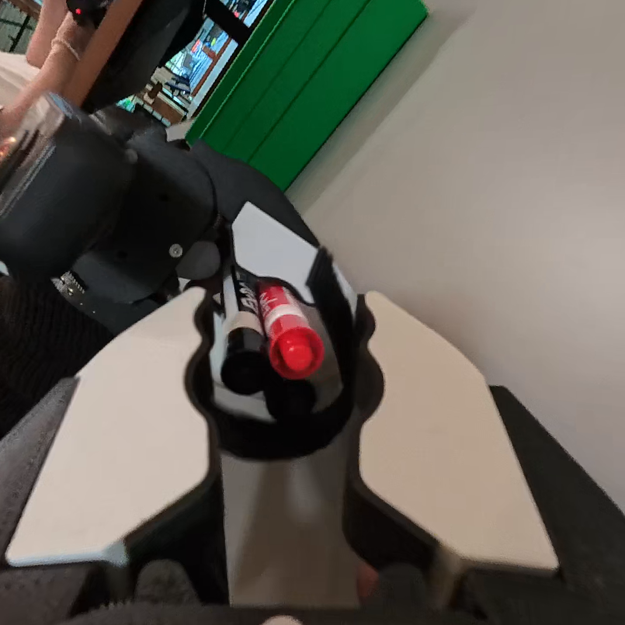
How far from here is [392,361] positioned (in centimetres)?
10.1

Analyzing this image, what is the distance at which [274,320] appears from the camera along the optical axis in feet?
0.587

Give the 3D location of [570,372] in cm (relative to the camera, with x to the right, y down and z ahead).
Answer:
(8.2, 2.0, 15.6)

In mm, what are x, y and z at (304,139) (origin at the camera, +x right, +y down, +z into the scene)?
(-11, -170, 471)

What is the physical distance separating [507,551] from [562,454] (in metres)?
0.023

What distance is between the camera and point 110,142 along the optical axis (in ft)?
0.406

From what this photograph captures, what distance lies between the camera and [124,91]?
0.851 meters

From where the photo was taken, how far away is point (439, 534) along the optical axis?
67 mm

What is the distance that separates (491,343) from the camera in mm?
186

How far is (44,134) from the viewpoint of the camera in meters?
0.119

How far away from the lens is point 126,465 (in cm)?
7.3

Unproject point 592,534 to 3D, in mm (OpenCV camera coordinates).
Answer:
(39, 32, 69)

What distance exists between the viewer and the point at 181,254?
20.6 cm
